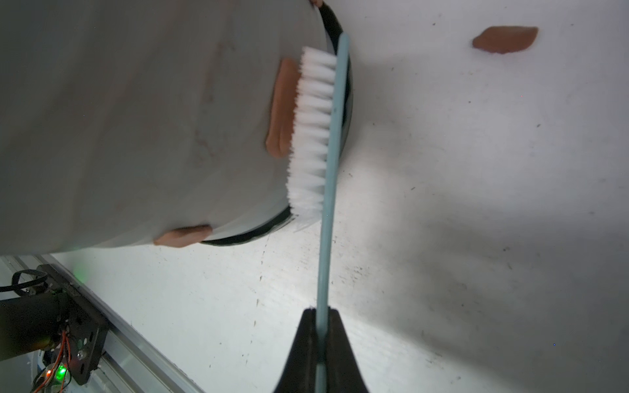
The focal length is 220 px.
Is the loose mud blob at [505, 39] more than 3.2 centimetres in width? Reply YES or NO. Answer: NO
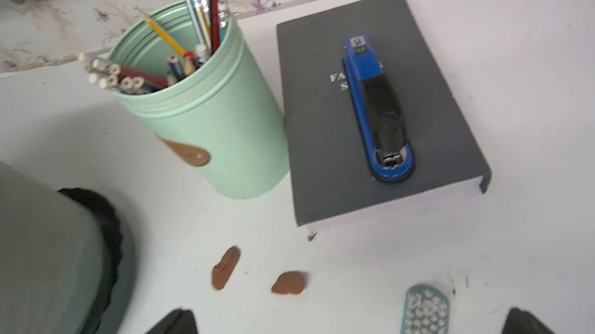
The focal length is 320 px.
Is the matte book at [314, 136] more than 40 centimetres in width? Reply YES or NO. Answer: NO
